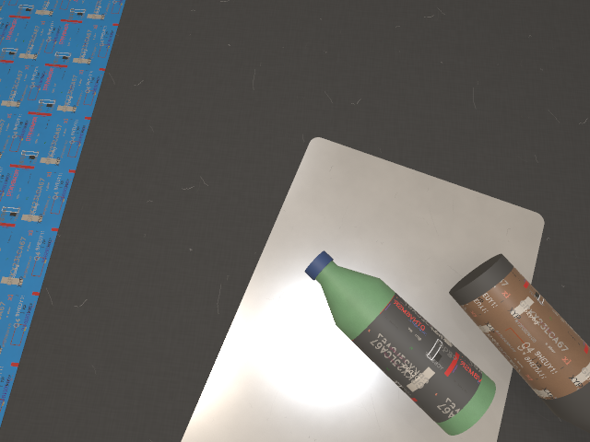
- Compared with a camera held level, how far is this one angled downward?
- 73 degrees
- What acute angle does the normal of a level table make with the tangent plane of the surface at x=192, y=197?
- 90 degrees
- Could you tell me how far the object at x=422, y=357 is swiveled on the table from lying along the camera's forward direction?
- 45 degrees
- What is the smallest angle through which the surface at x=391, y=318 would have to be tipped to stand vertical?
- 81 degrees
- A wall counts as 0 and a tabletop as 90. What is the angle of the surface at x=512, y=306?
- 75 degrees
